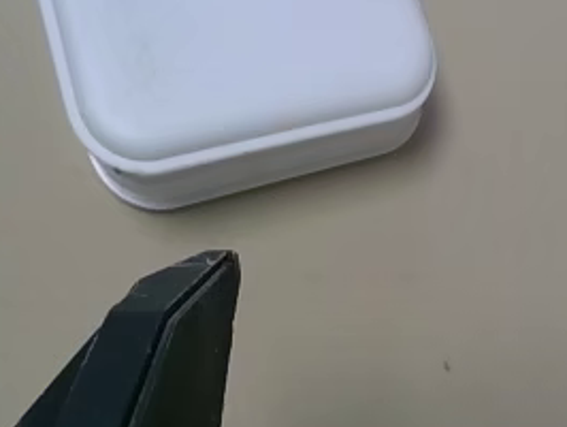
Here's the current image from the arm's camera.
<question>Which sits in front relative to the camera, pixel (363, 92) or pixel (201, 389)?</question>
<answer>pixel (201, 389)</answer>
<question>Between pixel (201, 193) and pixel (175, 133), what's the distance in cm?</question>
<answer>1.9 cm</answer>
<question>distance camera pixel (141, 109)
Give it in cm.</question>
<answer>20.2 cm</answer>
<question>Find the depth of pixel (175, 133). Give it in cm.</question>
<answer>20.3 cm</answer>
